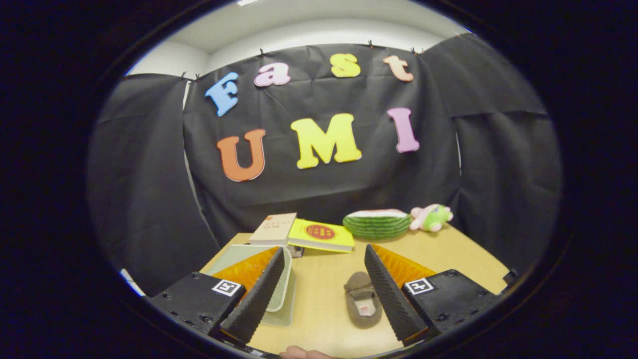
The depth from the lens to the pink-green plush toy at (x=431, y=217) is 563 millimeters.
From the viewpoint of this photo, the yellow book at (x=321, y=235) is 624 millimeters away.
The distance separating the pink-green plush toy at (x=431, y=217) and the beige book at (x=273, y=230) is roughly 672 millimeters.
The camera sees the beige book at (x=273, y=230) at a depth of 650 millimeters.
